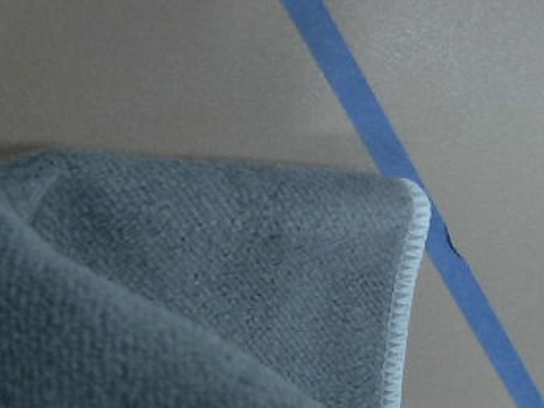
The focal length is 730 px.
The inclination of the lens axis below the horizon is 60 degrees.
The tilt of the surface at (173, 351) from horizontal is 77 degrees.
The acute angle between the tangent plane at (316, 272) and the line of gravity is 87 degrees.
